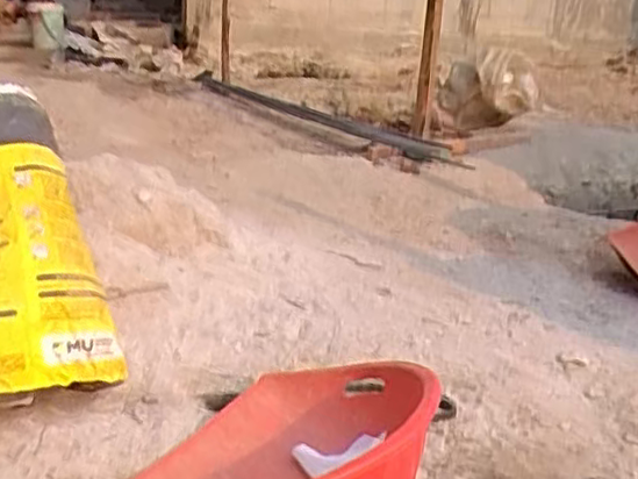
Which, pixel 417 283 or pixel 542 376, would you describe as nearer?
pixel 542 376

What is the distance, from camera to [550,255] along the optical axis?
2.346 metres

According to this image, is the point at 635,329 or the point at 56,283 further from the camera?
the point at 635,329

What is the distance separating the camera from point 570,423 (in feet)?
4.393

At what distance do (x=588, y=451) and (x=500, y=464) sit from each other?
0.154m

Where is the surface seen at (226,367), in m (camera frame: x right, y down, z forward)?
(-0.189, 0.261, 1.562)

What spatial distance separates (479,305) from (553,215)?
105.7cm

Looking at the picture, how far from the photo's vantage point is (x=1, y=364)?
50.44 inches

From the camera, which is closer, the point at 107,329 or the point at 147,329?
the point at 107,329

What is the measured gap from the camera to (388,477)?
0.977m

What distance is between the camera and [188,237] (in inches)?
80.79

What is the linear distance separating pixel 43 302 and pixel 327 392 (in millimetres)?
524

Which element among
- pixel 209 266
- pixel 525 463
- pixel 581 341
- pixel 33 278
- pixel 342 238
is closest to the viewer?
pixel 525 463

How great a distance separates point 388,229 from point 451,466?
4.728 feet

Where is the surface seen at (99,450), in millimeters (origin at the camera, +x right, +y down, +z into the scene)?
(-365, 351, 1270)

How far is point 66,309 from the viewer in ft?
4.489

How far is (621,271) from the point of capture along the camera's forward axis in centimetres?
219.3

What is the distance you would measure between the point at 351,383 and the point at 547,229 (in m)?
1.497

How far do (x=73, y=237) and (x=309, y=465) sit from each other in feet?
2.092

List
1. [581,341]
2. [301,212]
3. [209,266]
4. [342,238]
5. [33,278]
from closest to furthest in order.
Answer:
[33,278]
[581,341]
[209,266]
[342,238]
[301,212]

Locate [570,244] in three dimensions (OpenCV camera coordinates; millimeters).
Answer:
(777, 16, 2433)

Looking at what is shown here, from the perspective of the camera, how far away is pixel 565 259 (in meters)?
2.276

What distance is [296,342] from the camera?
165.0 cm
